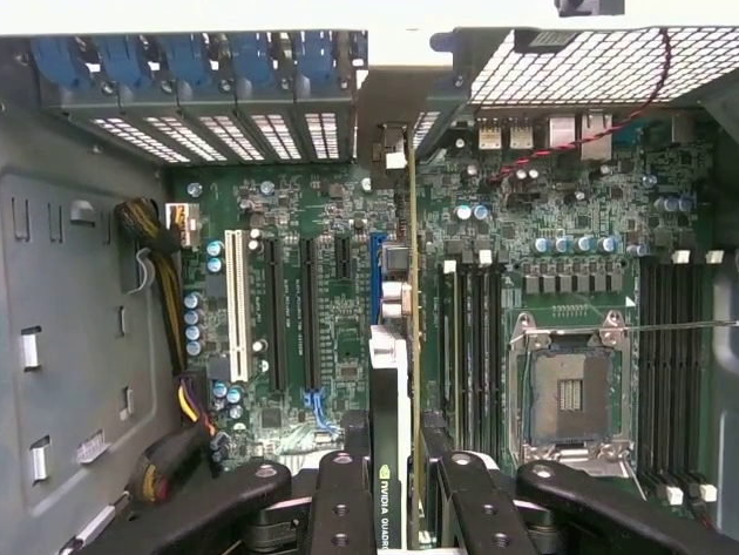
the gpu at (392, 384) vs the motherboard at (299, 290) farther ... The motherboard
depth margin point (617, 119) over point (330, 83) ... 9.3 cm
camera proximity point (296, 24) vs point (165, 76) ... Point (296, 24)
more remote of point (26, 394) and point (216, 146) ... Point (216, 146)
point (698, 379) z distance from camera ... 28.1 cm
distance from point (698, 379) to the gpu at (392, 384) ... 25.2 cm
Euclidean the motherboard at (299, 290)–point (617, 119) ... 20.2 cm
true distance point (26, 394) to point (165, 76) ... 11.5 cm
